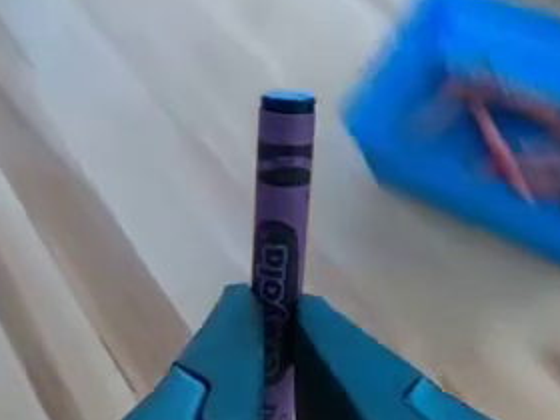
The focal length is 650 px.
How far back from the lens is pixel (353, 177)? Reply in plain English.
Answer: From the lens, pixel (353, 177) is about 38.8 centimeters away.
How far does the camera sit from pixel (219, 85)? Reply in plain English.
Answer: From where the picture was taken, pixel (219, 85) is about 42.2 centimeters away.
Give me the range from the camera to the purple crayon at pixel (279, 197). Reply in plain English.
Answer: In this image, the depth of the purple crayon at pixel (279, 197) is roughly 10.0 centimeters.
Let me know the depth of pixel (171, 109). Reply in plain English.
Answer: Measured from the camera, pixel (171, 109) is 41.7 centimeters away.
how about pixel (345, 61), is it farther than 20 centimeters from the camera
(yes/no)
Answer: yes
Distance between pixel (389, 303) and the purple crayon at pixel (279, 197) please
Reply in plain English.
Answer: A string stretched from pixel (389, 303) to the purple crayon at pixel (279, 197) would measure 26.6 centimeters.
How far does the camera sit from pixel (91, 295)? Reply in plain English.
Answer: Pixel (91, 295) appears at a camera distance of 36.4 centimeters.
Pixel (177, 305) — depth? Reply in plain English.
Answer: In camera coordinates, pixel (177, 305) has a depth of 35.9 centimeters.
